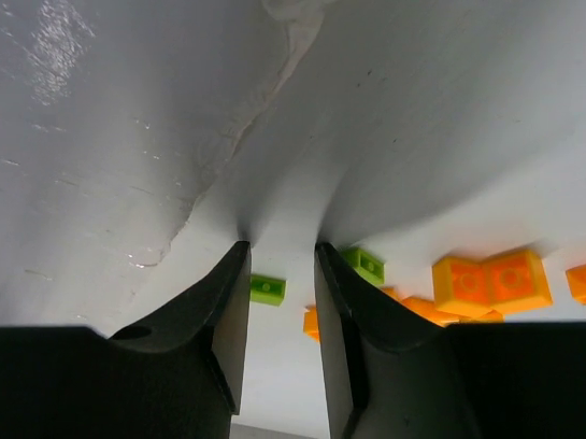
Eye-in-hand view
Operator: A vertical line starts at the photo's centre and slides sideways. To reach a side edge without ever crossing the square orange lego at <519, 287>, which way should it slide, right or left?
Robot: left
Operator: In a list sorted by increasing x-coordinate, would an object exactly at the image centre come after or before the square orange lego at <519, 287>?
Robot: before
